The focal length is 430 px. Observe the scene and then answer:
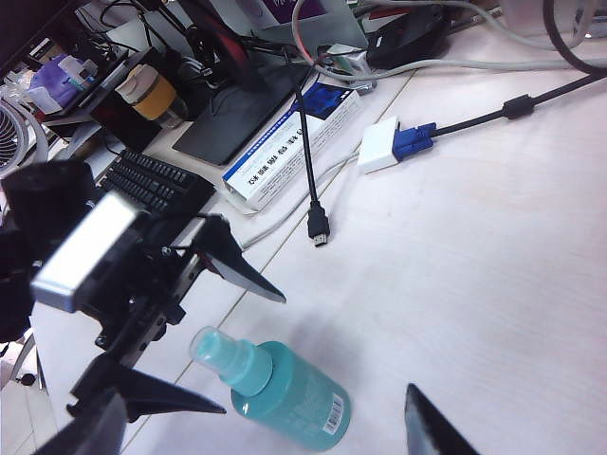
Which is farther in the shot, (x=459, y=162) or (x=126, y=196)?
(x=126, y=196)

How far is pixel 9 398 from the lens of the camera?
189.0cm

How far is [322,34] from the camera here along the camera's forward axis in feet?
2.087

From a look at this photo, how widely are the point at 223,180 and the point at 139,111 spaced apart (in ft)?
1.351

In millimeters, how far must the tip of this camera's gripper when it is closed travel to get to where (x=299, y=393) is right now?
166

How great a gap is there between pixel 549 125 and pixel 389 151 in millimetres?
136

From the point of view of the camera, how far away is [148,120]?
36.97 inches

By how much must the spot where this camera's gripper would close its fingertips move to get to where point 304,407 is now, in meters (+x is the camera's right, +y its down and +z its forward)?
(0.007, 0.069, 0.159)

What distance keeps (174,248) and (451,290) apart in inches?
8.43

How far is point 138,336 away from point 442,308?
0.214 m

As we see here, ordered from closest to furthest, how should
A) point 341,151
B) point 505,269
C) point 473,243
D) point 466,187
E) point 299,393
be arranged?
1. point 299,393
2. point 505,269
3. point 473,243
4. point 466,187
5. point 341,151

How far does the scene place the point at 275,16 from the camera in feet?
2.170

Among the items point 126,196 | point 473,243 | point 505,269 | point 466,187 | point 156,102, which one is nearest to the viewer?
point 505,269

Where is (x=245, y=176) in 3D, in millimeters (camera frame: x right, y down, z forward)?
(-81, -62, 545)

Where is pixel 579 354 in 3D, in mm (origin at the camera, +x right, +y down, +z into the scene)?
(148, 71, 237)

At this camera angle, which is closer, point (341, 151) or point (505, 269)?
point (505, 269)

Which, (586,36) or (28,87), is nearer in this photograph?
(586,36)

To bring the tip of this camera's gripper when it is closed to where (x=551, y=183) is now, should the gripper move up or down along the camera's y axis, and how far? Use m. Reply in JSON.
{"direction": "up", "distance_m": 0.068}

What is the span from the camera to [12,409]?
181.3 centimetres

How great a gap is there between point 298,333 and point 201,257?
105 millimetres

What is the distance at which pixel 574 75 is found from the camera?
367mm

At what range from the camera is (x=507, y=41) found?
447mm

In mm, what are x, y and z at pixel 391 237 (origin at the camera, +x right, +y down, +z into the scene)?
(71, 10, 370)

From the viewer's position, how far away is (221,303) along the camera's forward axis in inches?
17.60

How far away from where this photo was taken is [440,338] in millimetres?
288

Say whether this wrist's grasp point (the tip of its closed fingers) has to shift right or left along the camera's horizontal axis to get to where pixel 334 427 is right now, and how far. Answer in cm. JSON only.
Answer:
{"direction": "right", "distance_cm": 2.5}

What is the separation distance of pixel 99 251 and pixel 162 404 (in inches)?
4.35
